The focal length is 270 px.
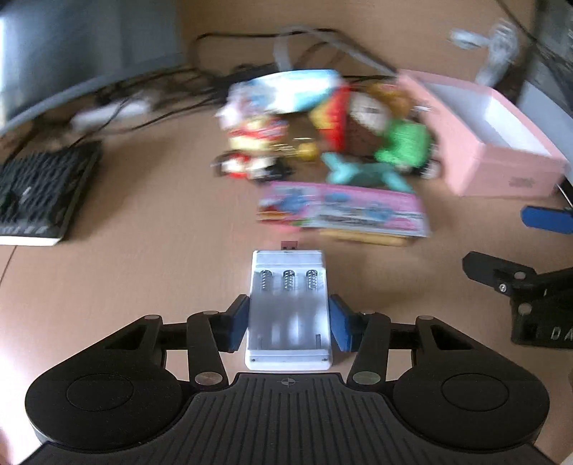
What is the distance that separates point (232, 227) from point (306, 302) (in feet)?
0.335

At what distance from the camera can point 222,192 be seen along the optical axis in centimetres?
23.6

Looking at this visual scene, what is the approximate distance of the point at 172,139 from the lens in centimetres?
29.8

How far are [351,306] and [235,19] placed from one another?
412mm

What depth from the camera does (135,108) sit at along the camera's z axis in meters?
0.344

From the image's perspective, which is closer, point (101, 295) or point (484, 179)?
point (101, 295)

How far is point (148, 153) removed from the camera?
0.931 ft

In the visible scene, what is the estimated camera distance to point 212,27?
1.000ft

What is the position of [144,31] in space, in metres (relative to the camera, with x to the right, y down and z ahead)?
(-0.158, -0.229, 0.200)

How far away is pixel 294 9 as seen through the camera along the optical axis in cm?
29.0

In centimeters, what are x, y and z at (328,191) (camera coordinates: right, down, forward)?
(3.1, -3.2, 18.9)

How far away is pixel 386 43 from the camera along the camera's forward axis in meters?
0.325

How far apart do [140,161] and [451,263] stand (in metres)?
0.338

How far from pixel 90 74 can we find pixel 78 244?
218mm

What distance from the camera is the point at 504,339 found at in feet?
0.479

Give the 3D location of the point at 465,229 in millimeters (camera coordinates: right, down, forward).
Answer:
(167, -7, 207)

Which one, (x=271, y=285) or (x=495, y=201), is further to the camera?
(x=495, y=201)

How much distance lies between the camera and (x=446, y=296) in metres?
0.172

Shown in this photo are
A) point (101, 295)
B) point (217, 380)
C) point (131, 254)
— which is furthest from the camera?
point (131, 254)

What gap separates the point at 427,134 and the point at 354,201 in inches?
5.41

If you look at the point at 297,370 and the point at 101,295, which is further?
the point at 101,295

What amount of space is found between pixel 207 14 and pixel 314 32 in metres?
0.166

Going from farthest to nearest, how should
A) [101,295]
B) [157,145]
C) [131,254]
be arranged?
[157,145]
[131,254]
[101,295]
